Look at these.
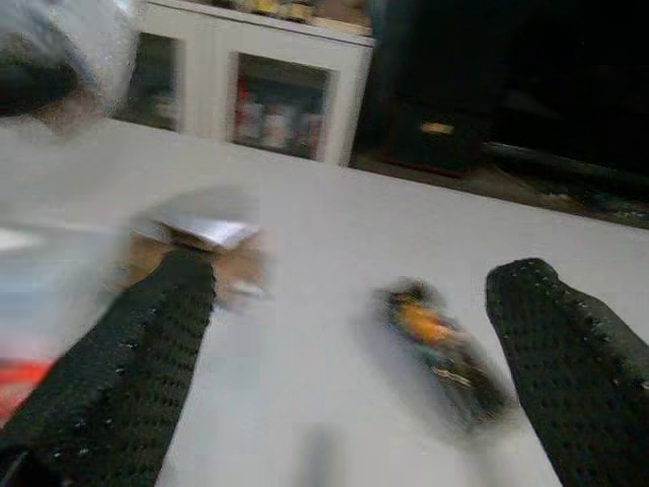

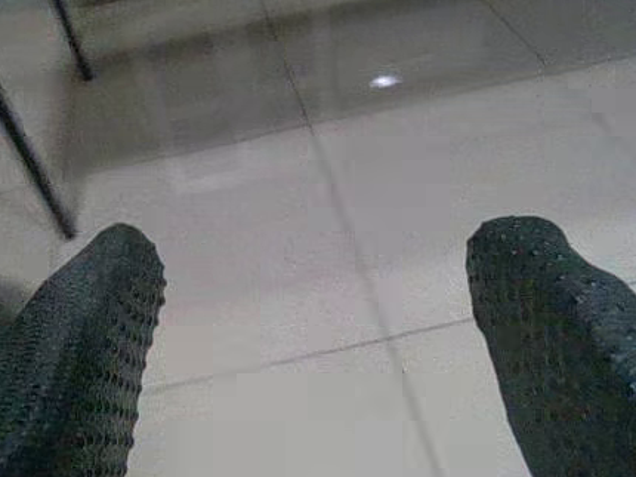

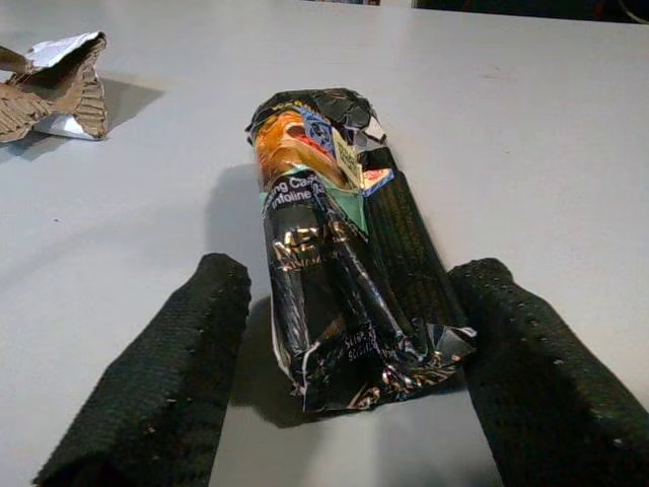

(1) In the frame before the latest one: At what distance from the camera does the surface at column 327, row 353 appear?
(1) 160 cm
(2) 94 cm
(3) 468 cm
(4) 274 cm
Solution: (2) 94 cm
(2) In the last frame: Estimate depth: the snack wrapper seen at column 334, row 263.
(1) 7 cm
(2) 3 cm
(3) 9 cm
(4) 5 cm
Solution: (3) 9 cm
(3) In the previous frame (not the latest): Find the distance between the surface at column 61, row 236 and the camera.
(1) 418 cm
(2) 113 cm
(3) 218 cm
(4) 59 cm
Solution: (2) 113 cm
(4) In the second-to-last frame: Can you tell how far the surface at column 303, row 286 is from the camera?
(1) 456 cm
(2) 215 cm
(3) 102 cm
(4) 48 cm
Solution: (3) 102 cm
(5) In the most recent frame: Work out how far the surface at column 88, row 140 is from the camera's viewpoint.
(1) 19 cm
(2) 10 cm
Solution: (1) 19 cm
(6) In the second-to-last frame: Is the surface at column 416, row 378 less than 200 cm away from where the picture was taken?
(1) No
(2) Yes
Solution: (2) Yes
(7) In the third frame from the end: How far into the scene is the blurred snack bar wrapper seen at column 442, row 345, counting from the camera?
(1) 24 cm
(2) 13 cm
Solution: (1) 24 cm
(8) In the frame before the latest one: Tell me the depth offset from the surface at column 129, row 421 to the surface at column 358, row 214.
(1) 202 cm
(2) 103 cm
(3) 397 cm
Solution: (2) 103 cm
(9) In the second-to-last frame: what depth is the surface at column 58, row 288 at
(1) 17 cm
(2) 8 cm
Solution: (2) 8 cm
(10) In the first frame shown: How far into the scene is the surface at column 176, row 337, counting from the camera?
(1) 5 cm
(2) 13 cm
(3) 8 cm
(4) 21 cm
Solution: (3) 8 cm
